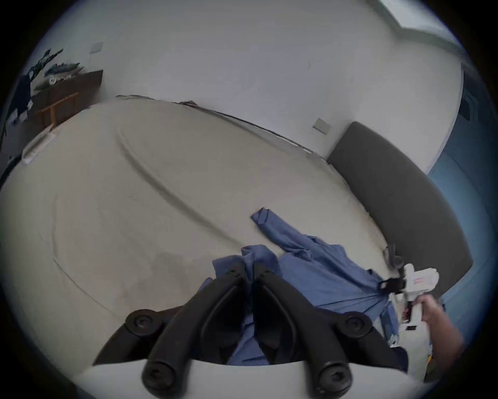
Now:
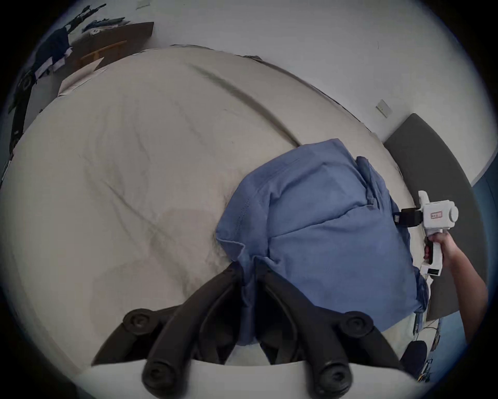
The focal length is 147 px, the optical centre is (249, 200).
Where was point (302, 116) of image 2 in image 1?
[207, 175]
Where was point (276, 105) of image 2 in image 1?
[180, 171]
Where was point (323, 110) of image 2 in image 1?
[243, 152]
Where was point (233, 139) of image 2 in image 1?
[130, 226]
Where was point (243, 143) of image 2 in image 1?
[137, 229]
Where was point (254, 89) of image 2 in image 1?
[165, 156]
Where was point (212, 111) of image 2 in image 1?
[119, 199]
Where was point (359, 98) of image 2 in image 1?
[294, 123]
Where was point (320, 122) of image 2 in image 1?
[229, 173]
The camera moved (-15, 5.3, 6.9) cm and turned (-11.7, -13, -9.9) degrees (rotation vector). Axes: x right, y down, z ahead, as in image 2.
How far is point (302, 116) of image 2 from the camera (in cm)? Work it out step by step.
In image 1: (207, 175)
Lens distortion: too large to triangulate
Estimated depth ≈ 33.7 cm
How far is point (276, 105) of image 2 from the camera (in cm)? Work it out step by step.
In image 1: (180, 171)
Lens distortion: too large to triangulate
Estimated depth ≈ 31.7 cm
